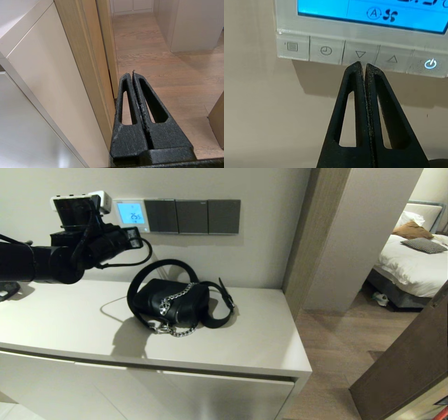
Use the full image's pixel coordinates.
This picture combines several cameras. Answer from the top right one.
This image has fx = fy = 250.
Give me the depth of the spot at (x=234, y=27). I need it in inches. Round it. About 5 inches.
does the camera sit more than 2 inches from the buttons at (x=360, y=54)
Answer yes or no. Yes.
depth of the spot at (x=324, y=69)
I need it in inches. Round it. About 6 inches.
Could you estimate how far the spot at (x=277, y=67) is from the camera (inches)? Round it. About 6 inches.
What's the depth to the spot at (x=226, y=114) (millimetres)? About 190 millimetres.
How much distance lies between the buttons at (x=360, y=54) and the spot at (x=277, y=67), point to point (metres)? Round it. About 0.06 metres.
